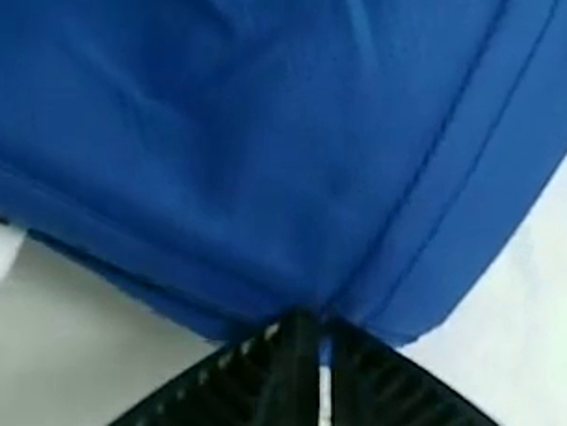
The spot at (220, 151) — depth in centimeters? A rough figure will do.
13 cm
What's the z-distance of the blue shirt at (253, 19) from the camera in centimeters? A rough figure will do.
13 cm
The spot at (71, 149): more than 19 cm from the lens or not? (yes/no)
no
